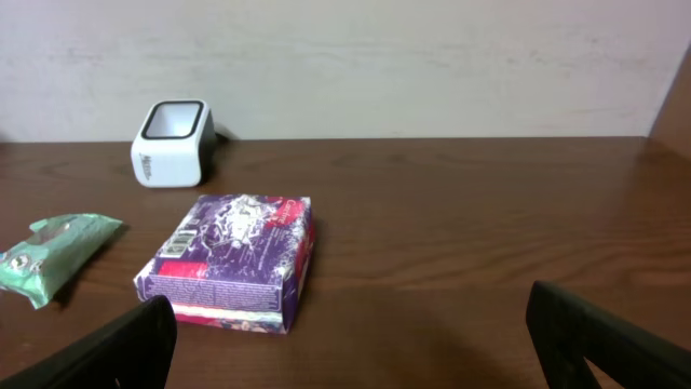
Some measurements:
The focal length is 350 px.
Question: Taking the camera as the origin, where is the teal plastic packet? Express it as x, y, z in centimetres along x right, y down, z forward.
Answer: (-25.0, 5.9, 28.6)

